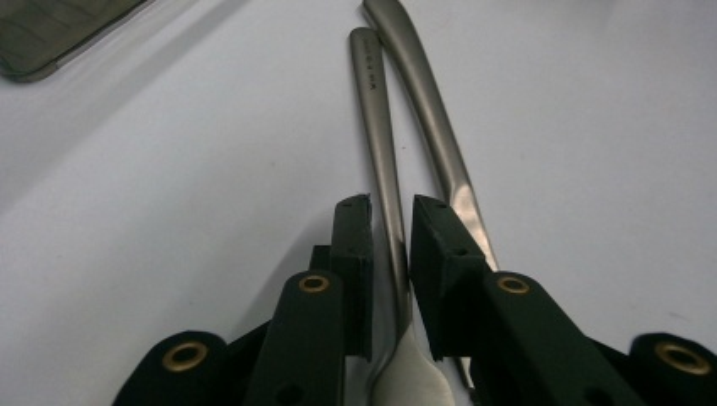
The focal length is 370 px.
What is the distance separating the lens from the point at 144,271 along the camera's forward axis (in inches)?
4.28

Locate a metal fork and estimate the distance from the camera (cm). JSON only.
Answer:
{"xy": [381, 161], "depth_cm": 13.1}

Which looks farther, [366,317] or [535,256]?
[535,256]

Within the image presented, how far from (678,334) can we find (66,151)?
0.698ft

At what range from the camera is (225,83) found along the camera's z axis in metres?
0.144

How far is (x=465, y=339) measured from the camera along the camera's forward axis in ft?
0.252

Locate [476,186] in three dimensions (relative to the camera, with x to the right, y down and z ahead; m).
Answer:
(0.043, -0.006, 0.136)

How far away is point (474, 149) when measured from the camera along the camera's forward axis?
0.471ft

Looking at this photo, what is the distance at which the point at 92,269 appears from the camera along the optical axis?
0.107m

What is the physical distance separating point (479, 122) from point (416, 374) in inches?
4.09

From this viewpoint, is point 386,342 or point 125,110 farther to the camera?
point 125,110

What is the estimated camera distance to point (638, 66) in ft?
0.584

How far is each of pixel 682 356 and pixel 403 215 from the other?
7.1cm

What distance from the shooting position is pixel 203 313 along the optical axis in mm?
106

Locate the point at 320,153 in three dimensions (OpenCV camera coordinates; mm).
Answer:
(-14, -18, 134)

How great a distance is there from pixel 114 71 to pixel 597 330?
195 mm

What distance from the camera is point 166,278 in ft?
0.357

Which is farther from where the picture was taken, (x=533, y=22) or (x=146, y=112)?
(x=533, y=22)
